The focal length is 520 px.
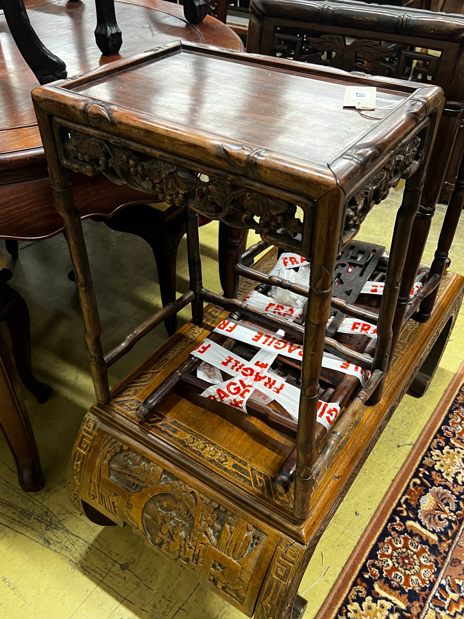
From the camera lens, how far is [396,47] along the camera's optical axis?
3.43ft

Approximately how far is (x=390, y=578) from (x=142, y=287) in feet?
4.30

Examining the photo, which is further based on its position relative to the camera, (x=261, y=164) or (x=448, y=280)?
(x=448, y=280)

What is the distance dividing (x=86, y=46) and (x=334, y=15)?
83cm

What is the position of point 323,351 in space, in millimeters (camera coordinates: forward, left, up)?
(1045, -184, -85)

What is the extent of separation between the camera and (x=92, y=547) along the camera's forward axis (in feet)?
4.09

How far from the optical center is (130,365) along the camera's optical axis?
1710 mm

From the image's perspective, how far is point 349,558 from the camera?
1.24 metres

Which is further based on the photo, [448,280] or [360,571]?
[448,280]

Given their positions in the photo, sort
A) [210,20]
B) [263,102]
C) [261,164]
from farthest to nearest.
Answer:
[210,20], [263,102], [261,164]

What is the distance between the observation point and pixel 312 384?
771 mm

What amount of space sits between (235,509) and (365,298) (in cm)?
75

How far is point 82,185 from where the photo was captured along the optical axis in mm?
1052

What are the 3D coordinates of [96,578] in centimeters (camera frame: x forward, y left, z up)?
(119, 31, -62)

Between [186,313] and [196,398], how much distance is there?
760 mm

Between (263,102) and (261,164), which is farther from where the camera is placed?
(263,102)

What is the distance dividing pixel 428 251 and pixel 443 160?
1.29m

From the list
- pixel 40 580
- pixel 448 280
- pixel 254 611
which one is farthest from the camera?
pixel 448 280

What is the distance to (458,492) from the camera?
1.40 metres

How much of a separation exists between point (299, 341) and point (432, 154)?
0.55 metres

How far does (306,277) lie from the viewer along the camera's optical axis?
1614mm

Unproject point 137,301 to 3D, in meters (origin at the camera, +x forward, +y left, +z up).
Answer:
(1.97, 0.36, 0.03)

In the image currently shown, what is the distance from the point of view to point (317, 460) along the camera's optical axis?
1008 millimetres
